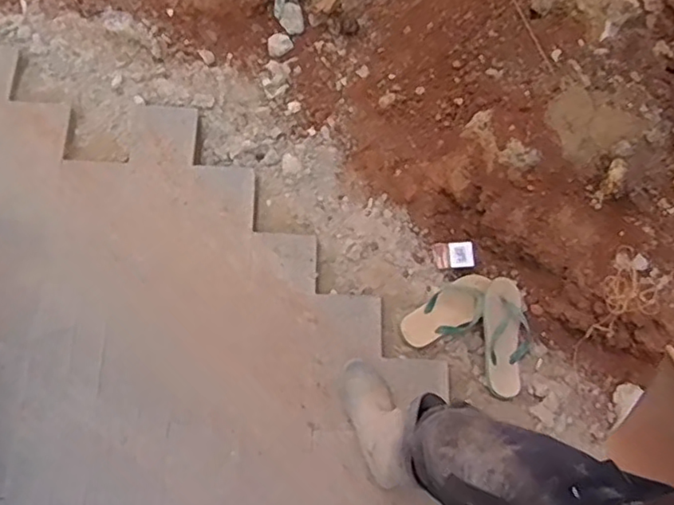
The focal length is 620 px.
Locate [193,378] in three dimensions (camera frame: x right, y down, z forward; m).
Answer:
(-0.311, 0.274, 1.349)

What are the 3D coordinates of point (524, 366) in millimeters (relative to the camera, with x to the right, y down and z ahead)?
(450, 274, 1496)

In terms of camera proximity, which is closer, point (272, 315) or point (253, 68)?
point (272, 315)

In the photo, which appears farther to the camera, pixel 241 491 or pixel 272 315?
pixel 272 315

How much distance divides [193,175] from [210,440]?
0.638 m

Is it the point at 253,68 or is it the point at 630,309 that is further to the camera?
the point at 253,68

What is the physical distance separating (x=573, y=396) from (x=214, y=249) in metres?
0.927

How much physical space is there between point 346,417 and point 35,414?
660 millimetres

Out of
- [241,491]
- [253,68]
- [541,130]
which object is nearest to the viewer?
[241,491]

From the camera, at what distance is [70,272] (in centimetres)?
141.9

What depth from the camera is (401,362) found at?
1432 millimetres

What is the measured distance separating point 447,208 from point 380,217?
0.171m

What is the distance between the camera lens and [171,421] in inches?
52.09

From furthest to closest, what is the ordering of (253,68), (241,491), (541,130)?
(253,68) → (541,130) → (241,491)

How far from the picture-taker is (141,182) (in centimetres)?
151.6

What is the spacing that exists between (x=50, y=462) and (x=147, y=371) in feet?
0.843

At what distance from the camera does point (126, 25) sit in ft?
5.587

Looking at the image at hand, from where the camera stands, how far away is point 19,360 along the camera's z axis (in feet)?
4.451

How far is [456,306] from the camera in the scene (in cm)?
150.4

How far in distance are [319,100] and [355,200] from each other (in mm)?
302

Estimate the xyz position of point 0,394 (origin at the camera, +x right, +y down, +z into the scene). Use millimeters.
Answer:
(-719, 304, 1326)

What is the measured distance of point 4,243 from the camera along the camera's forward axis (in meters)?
1.421

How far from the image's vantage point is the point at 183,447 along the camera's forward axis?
1306 mm
